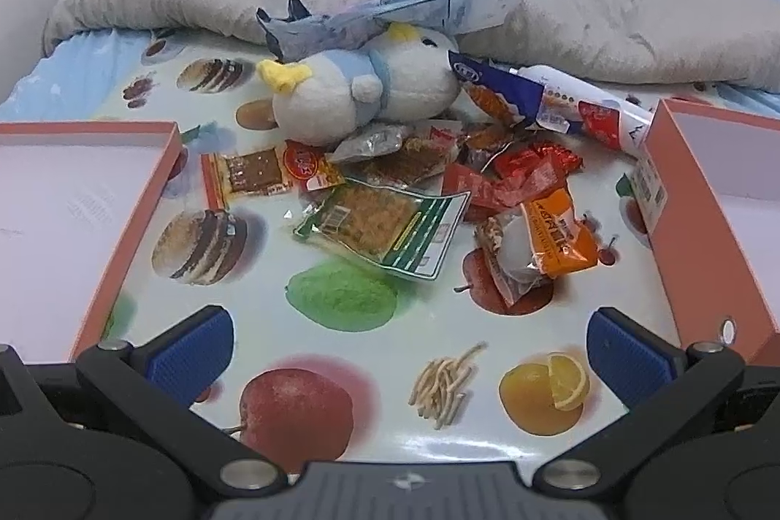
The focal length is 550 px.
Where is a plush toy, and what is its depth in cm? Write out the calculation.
Location: (398, 77)
Edge pixels: (273, 110), (448, 60)
Size in the image = √((448 - 273)² + (110 - 60)²) = 182 px
Actual size ≈ 19.9 cm
Depth = focal length · actual size / size in the image = 550 · 19.9 / 182 = 60.1 cm
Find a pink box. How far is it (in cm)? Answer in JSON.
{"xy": [17, 245], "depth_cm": 44.0}
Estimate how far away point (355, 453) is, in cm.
34.0
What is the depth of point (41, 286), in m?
0.410
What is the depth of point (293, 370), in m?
0.388
